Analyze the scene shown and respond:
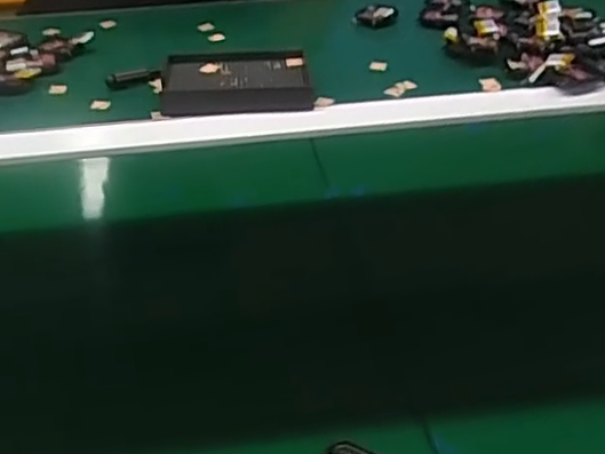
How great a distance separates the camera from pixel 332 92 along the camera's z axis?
2.242 feet

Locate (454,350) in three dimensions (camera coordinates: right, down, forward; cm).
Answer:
(22.0, 18.0, 106.7)

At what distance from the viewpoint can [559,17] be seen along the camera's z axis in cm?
80.3

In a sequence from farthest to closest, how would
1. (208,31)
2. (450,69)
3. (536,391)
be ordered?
(536,391)
(208,31)
(450,69)

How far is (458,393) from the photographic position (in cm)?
106.8

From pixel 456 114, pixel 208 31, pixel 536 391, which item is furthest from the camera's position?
pixel 536 391

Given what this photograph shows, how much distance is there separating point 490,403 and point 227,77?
2.113ft

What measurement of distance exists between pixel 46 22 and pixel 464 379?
74.1cm

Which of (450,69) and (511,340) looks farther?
(511,340)

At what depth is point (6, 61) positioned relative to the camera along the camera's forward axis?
0.693 metres

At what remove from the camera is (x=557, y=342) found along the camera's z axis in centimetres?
102.3

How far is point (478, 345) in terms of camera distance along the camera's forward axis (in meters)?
1.060

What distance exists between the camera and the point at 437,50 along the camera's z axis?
0.757 meters

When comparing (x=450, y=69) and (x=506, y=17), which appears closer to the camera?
(x=450, y=69)

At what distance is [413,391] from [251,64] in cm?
59.0

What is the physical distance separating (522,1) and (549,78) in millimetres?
208

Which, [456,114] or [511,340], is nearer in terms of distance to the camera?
[456,114]

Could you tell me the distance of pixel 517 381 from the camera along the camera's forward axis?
1.046 m

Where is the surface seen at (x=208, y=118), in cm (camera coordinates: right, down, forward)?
(-8.3, -9.6, 63.7)

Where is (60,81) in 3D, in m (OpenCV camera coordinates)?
(-0.235, -0.141, 0.691)

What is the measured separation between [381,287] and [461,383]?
0.591ft

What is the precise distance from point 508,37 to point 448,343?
0.483m

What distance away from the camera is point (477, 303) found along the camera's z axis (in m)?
1.058
